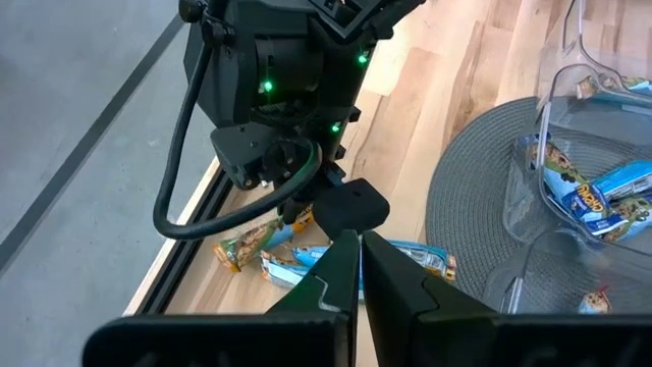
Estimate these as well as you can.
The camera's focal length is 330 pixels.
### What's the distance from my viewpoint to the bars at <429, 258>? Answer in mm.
334 mm.

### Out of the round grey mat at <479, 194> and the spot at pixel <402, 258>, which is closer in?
The spot at pixel <402, 258>.

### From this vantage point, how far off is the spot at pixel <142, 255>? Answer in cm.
122.9 cm.

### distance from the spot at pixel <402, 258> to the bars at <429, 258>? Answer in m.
0.269 m.

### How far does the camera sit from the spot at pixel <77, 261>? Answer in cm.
123.8 cm.

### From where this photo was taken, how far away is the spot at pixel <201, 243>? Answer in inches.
14.9 in.

